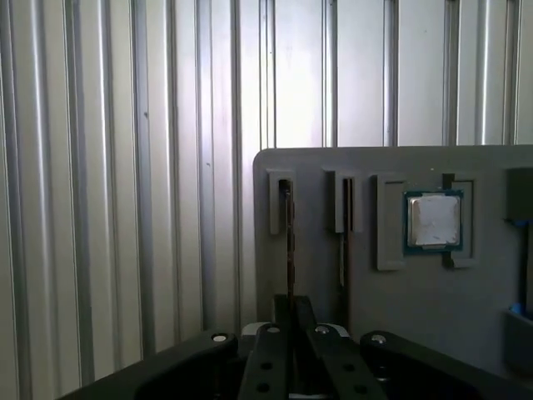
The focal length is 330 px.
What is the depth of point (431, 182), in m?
0.20
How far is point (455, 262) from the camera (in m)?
0.20
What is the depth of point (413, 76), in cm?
20.7
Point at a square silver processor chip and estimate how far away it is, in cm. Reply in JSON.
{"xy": [434, 212], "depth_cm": 19.3}
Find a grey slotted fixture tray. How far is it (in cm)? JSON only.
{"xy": [439, 303], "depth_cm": 20.8}
